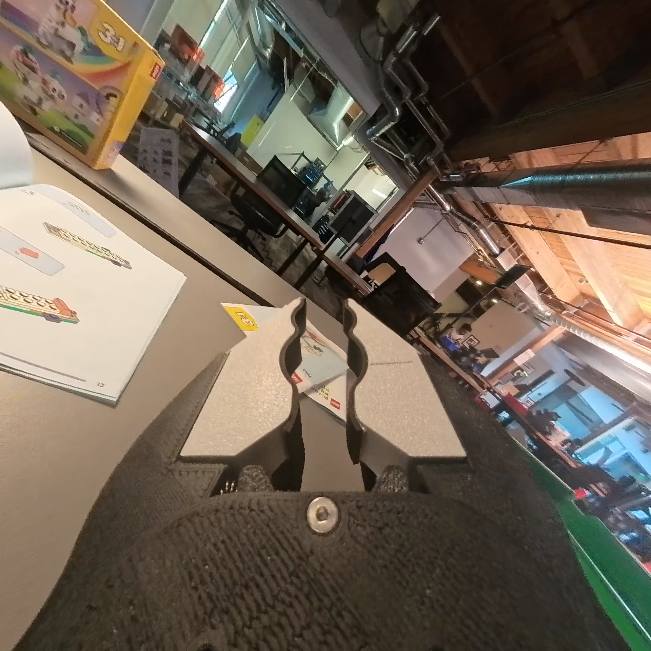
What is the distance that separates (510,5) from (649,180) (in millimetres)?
2101

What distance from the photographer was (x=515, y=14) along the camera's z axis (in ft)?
8.486

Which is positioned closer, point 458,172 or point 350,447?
point 350,447

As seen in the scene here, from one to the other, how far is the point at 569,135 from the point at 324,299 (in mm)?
3090

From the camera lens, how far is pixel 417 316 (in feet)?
6.791

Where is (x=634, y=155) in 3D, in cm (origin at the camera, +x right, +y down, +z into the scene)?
(287.1, -158.0, 253.7)

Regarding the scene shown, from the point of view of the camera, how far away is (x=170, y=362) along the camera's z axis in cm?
18.6

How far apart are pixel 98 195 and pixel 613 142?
391.3 centimetres

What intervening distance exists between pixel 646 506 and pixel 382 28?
486.2 cm

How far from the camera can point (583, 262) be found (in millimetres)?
4353

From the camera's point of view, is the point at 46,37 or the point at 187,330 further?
the point at 46,37

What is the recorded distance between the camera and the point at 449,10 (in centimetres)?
279.7

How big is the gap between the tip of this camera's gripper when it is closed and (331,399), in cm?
17.4

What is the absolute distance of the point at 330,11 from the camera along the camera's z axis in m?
3.474

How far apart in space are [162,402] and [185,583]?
13.9 cm

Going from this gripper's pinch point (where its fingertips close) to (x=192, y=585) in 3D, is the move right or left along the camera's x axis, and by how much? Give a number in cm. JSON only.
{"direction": "left", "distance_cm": 2.0}

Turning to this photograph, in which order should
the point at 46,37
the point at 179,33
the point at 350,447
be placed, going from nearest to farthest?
the point at 350,447 → the point at 46,37 → the point at 179,33

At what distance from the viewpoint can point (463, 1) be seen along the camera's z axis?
2763 mm

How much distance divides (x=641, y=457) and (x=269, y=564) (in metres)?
7.476

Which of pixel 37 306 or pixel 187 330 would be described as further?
pixel 187 330

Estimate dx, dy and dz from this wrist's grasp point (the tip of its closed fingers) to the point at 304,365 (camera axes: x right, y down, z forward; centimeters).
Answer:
(-2.3, 5.9, 15.8)

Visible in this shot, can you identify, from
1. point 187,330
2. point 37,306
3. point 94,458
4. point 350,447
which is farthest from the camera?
point 187,330

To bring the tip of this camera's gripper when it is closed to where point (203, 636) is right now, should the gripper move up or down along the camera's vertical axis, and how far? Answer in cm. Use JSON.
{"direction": "down", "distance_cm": 5.7}

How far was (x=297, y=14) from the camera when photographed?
3588 millimetres

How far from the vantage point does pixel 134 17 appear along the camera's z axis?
3.399 metres

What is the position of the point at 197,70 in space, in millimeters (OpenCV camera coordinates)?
(-2188, -4379, 4681)

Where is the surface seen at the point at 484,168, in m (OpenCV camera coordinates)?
(2.494, -2.462, 4.288)
